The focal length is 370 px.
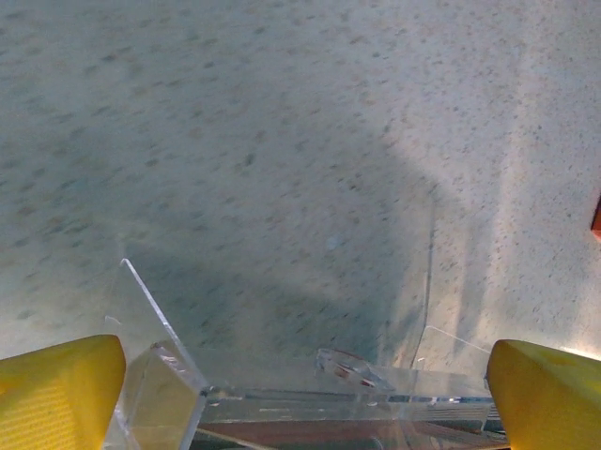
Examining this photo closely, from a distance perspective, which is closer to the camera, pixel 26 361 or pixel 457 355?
pixel 26 361

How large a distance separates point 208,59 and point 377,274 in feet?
0.48

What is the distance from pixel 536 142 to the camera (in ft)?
0.97

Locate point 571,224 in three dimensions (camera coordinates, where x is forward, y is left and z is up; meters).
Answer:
(0.353, -0.265, 0.000)

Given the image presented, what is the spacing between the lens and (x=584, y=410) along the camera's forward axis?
0.207 ft

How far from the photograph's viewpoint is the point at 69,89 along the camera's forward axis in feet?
0.41

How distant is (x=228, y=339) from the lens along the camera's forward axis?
171mm

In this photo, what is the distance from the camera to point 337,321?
0.21m

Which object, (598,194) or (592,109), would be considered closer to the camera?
(592,109)

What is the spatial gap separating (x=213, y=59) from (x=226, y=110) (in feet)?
0.07

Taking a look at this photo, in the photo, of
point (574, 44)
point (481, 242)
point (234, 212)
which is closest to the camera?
point (234, 212)

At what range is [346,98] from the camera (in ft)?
0.61

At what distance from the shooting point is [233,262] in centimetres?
16.7

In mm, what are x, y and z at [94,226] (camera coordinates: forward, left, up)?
(134, 76, -1)

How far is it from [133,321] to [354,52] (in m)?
0.16

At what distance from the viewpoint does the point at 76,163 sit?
0.13 m

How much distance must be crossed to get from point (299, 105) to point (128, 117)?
75 mm
